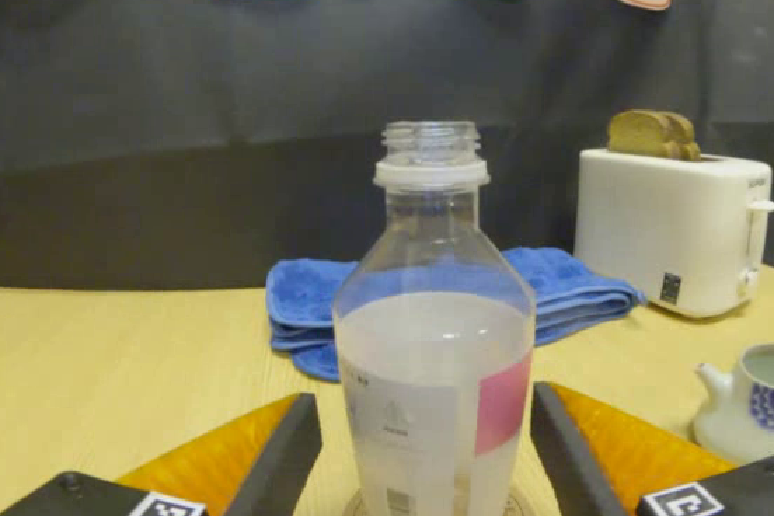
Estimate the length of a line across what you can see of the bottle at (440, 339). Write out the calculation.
Physical span ≈ 5.5 cm
Edges: (335, 339), (532, 339)
Span in the image = 532 − 335 = 197 px
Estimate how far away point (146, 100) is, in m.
0.442
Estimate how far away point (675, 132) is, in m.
0.418
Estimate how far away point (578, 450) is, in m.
0.094
